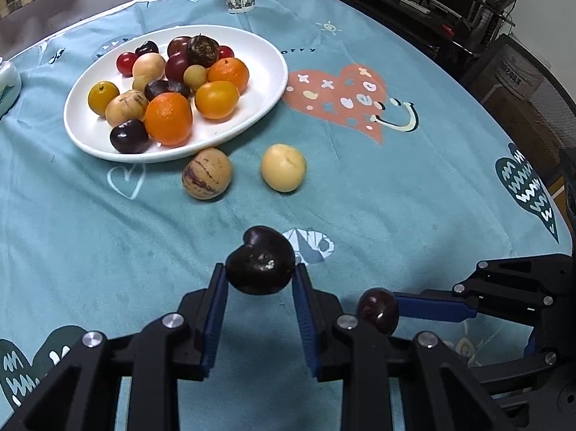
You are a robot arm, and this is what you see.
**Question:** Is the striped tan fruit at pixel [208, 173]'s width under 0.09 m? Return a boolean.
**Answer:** true

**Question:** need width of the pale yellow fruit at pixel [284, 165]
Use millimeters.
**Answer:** 36 mm

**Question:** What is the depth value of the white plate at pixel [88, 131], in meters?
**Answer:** 0.234 m

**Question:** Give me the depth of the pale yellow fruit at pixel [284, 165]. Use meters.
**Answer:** 0.204 m

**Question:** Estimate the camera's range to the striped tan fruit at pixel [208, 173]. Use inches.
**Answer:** 7.6 in

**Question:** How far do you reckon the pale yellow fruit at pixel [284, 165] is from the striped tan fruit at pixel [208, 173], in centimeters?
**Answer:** 5.7 cm

